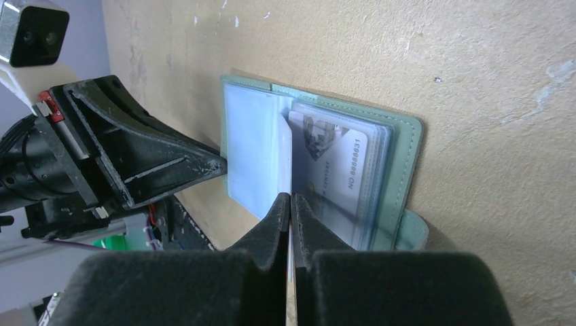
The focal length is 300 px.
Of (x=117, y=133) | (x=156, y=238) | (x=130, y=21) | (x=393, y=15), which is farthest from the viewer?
(x=156, y=238)

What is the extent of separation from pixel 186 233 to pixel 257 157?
233mm

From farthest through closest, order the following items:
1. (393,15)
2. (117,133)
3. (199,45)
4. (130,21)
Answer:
1. (130,21)
2. (199,45)
3. (117,133)
4. (393,15)

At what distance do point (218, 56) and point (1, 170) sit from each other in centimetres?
18.3

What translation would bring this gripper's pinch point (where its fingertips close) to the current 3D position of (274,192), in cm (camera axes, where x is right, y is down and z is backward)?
(-1.1, 0.1, -4.9)

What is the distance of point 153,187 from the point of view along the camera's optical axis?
0.786 ft

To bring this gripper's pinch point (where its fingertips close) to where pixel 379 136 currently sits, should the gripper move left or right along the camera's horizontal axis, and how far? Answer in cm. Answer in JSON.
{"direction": "right", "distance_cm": 3.8}

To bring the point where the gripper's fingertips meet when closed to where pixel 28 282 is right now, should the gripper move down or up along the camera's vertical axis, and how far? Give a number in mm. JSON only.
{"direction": "down", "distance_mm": 246}

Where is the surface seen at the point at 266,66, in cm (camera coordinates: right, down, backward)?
(-1.8, -6.6, -19.2)

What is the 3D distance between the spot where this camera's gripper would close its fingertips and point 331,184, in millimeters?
23

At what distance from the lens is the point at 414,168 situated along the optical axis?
12.7 cm

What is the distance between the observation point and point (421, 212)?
128 millimetres

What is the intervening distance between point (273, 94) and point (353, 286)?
163mm

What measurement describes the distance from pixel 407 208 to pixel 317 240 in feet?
0.212

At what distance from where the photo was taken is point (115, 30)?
1.571ft

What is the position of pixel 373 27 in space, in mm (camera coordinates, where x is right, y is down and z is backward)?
(35, -62, -128)

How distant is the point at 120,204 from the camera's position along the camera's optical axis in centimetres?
23.1

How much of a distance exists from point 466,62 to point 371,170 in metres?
0.055

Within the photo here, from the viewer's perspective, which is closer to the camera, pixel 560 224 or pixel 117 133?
pixel 560 224

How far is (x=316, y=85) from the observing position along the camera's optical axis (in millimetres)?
162

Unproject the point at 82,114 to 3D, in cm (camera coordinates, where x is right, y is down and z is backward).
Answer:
(-14.7, -3.7, -20.3)

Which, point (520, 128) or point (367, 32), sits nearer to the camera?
point (520, 128)

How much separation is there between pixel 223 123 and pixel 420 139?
6.55 inches

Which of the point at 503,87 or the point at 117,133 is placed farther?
the point at 117,133

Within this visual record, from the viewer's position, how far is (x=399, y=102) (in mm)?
126

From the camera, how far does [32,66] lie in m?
0.200

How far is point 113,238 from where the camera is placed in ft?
2.392
